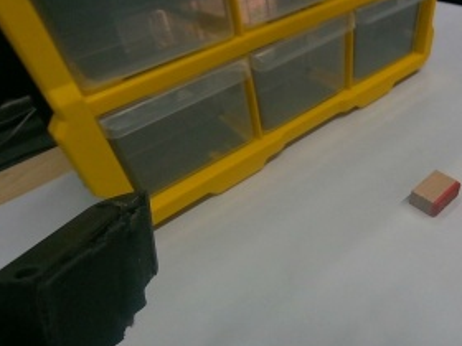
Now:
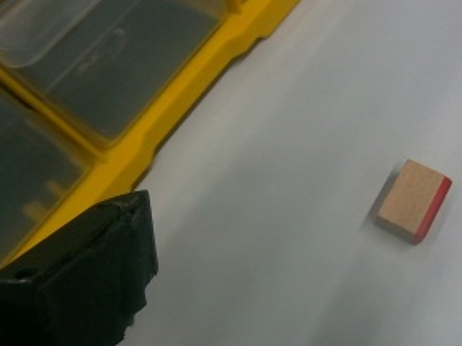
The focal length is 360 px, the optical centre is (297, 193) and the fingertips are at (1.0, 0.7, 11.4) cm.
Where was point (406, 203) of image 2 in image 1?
[429, 188]
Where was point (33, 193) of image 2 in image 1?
[217, 147]
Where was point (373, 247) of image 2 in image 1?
[402, 215]
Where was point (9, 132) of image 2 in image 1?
[235, 104]
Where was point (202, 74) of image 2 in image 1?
[321, 114]
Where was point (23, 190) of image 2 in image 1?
[213, 144]
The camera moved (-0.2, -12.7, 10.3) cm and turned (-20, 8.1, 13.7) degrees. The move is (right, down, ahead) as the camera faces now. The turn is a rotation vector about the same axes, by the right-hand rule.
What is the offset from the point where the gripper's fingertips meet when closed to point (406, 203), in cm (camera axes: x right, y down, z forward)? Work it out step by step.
In image 1: (429, 188)
Lens distortion: small
Without the rotation = (429, 188) rotated by (20, -8.1, -13.7) degrees = (362, 33)
Parallax in y = 33 - 203 = -170 px
Pixels from centre = 33 - 193 = -160 px
Depth = (focal length * move down - pixels from centre * move ahead) / parallax = (360 * (-12.7) - (-160) * 10.3) / (-170) = (-4572 - (-1648)) / (-170) = -2924 / (-170) = 17.2 cm
Right of the camera = (x - centre x) * depth / focal length = (406 - 297) * 17.2 / 360 = 5.2 cm
Down from the camera = (y - centre y) * depth / focal length = (203 - 193) * 17.2 / 360 = 0.5 cm
From the fingertips = (right, down, depth) - fingertips = (5.2, 0.5, 17.2) - (1.0, 0.7, 11.4) = (4.2, -0.2, 5.8) cm
Between the fingers? no
